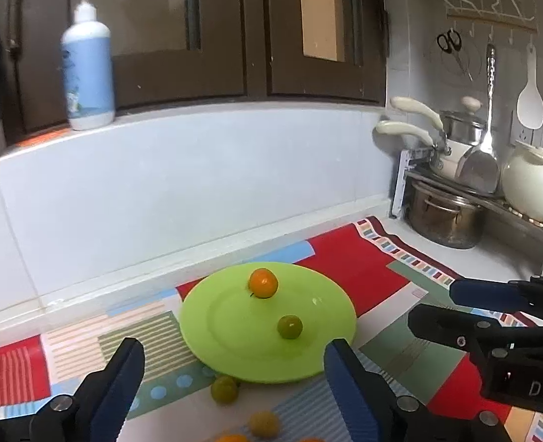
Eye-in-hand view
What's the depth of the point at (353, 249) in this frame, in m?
0.544 m.
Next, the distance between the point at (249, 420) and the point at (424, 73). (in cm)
78.0 cm.
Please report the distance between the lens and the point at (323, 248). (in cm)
53.1 cm.
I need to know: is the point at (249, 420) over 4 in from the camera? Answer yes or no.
Yes.
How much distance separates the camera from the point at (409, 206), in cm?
67.0 cm.
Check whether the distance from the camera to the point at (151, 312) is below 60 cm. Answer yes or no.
Yes.
